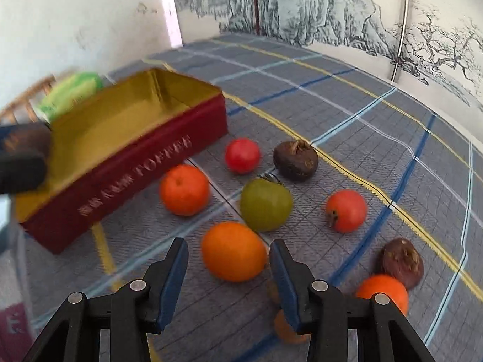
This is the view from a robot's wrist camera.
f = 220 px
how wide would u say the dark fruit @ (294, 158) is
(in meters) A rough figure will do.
0.04 meters.

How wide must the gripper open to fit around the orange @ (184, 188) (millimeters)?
38 millimeters.

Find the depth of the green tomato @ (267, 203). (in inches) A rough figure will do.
6 inches.

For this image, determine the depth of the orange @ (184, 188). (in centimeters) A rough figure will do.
15 centimeters.

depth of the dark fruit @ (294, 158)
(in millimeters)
176 millimeters.

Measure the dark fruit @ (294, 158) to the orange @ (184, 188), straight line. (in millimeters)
93 millimeters.

